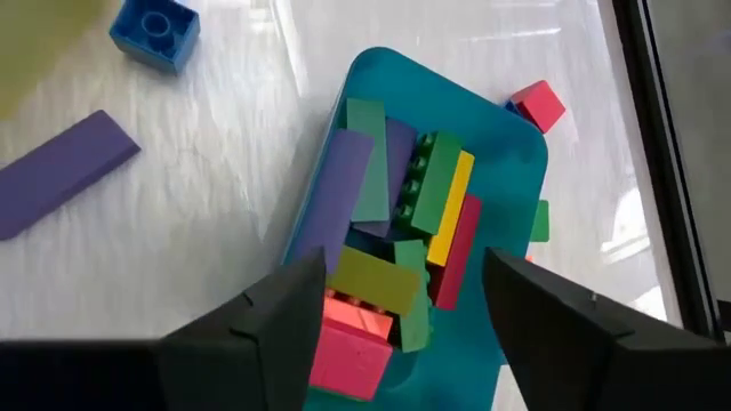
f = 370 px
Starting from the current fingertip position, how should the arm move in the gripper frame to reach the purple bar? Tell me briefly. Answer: 157mm left, 9mm up and 77mm forward to get there.
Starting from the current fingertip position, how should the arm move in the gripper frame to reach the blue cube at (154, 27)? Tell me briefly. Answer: 120mm left, 75mm up and 117mm forward to get there.
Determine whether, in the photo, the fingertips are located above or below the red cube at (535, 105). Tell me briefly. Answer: In the photo, the fingertips are below the red cube at (535, 105).
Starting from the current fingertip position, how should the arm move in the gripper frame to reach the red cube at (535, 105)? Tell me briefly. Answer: 110mm right, 30mm up and 175mm forward to get there.
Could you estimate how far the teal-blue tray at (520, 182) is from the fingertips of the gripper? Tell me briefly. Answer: roughly 147mm
